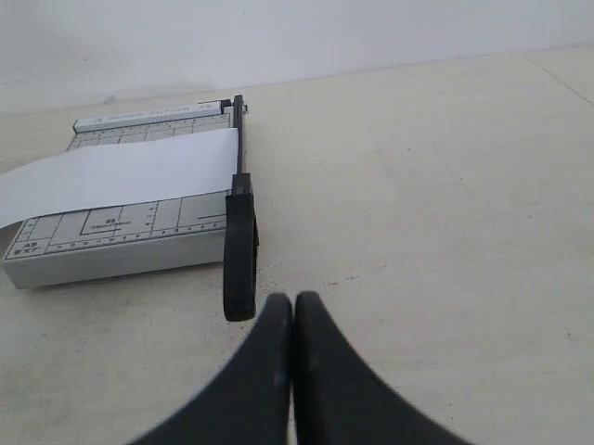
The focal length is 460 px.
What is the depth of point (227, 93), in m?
0.650
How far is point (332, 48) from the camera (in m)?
0.631
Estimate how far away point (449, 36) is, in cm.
63.2
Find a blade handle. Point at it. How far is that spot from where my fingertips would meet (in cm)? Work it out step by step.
Where the fingertips would meet: pixel (293, 324), depth ≈ 12.0 cm
Blade handle: pixel (239, 255), depth ≈ 28.5 cm
Ahead = object depth - fingertip depth = 28.5 - 12.0 = 16.5 cm
Right of the fingertips ≈ -3.4 cm
Down from the fingertips ≈ 0.1 cm
Total distance = √(ahead² + right² + down²) = √(16.5² + (-3.4)² + 0.1²) = 16.8 cm
